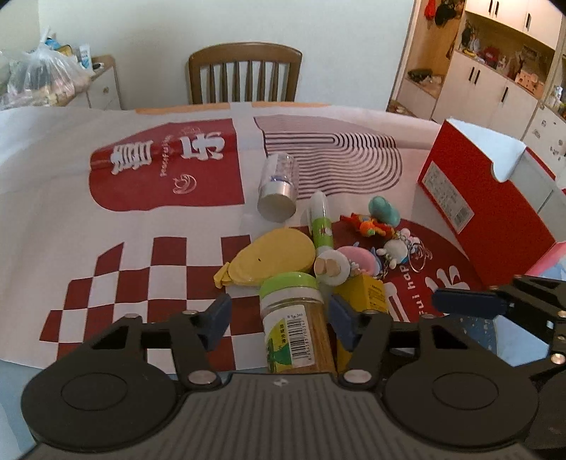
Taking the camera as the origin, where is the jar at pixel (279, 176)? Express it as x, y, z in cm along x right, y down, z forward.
(0.0, -6.0, 26.2)

